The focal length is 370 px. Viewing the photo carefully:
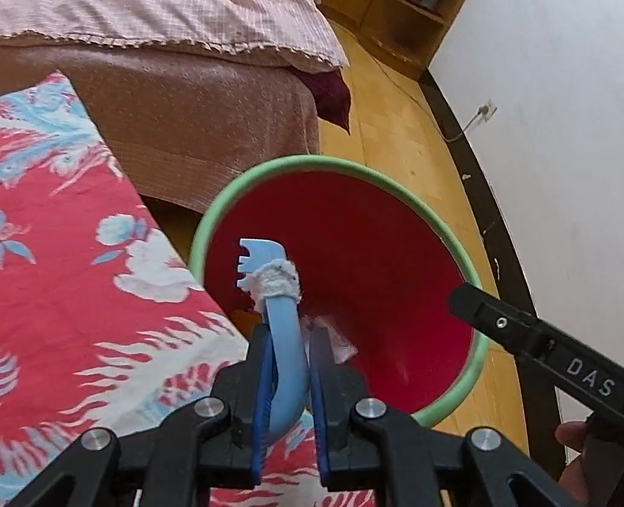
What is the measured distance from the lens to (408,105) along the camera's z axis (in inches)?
72.58

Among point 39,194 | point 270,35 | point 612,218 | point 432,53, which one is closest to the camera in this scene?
point 39,194

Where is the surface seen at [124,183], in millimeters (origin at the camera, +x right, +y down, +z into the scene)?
(-126, -47, 225)

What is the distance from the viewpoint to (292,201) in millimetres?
347

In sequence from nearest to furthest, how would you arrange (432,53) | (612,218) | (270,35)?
(270,35) < (612,218) < (432,53)

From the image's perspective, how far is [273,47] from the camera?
1.793 ft

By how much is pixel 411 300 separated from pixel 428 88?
2014mm

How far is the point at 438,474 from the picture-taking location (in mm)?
64

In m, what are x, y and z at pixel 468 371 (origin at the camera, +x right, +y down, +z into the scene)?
(0.115, 0.087, 0.247)

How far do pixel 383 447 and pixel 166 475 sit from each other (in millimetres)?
42

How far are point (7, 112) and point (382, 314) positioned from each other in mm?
447

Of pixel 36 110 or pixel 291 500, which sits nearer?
pixel 291 500

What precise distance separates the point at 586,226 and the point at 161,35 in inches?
45.82

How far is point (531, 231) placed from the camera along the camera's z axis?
3.631ft

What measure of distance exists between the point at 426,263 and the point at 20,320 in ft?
1.115

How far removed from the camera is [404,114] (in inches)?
68.71

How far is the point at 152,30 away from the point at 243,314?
50.3cm

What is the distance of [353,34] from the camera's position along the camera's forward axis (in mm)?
2323

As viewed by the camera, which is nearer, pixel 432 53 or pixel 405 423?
pixel 405 423

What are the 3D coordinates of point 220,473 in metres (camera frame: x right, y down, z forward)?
(-0.018, 0.044, 0.063)

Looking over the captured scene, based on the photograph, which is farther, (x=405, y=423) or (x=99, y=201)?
(x=99, y=201)

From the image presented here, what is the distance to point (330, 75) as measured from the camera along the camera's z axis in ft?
2.083

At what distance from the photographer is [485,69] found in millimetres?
1477
